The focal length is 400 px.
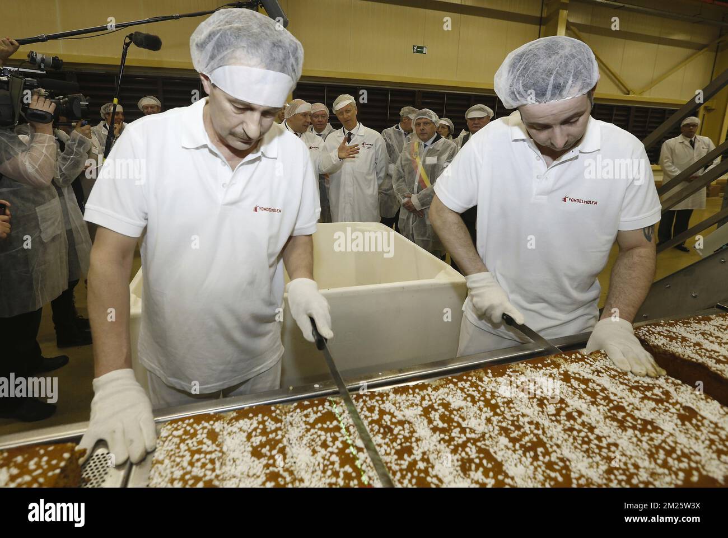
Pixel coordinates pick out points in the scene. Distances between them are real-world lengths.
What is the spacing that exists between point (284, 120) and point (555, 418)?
4154 mm

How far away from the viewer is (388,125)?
6.98 metres

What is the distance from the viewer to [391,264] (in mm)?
2588

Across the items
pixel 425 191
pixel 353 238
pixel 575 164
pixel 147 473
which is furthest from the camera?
pixel 425 191

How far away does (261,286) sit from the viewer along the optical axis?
3.91ft

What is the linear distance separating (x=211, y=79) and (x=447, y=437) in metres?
1.00

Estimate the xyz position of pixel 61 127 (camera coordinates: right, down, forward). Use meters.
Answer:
(-2.27, -1.06, 3.03)

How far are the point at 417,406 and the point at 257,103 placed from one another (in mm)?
811

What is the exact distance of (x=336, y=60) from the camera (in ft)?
21.2

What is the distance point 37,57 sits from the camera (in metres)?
2.14

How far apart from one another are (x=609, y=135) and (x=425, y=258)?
1.10 meters

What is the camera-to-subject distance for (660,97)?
8.74m

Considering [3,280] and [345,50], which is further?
[345,50]

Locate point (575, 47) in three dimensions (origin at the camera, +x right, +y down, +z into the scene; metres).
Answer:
(0.61, -0.64, 1.17)

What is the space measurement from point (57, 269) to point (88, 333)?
85cm

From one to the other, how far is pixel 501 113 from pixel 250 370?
8.09m

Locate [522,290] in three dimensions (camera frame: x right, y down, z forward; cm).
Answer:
(55, 7, 142)

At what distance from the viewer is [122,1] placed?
5.29 meters

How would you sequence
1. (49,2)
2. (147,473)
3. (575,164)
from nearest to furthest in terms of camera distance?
(147,473) → (575,164) → (49,2)

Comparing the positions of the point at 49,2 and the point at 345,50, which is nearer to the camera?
the point at 49,2

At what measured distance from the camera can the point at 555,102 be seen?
1.12 metres

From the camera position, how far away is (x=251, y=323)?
1.22m

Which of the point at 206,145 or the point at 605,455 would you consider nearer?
the point at 605,455
